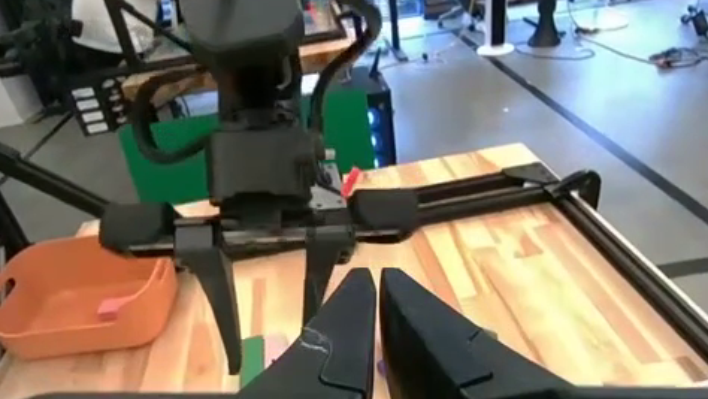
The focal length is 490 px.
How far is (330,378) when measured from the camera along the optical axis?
6.1 centimetres

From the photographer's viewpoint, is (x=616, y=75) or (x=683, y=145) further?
(x=616, y=75)

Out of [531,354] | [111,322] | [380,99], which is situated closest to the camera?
[531,354]

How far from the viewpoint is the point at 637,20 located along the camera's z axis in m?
4.29

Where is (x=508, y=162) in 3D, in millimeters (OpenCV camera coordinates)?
(244, -59, 779)

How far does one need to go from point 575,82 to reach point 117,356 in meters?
3.44

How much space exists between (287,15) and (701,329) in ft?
1.53

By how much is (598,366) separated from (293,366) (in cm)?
47.1

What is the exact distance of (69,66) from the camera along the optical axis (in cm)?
167.8

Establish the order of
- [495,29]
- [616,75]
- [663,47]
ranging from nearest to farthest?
[616,75] → [663,47] → [495,29]

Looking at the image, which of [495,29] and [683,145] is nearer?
[683,145]

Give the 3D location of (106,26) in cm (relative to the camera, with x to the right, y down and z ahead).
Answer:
(-87.9, -61.5, 169.9)

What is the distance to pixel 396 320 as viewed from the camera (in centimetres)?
8.5

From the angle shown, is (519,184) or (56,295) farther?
(519,184)

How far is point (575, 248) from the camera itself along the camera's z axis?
596 millimetres

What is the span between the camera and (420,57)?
4271 millimetres

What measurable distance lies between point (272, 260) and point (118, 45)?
144.2 centimetres

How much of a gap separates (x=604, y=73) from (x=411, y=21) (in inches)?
84.62

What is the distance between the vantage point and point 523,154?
2.607ft

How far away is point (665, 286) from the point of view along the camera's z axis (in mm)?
504

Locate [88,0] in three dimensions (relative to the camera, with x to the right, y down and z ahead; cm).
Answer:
(-93.0, -69.6, 167.5)

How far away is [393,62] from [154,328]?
3.98 m

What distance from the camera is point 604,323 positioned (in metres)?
0.49
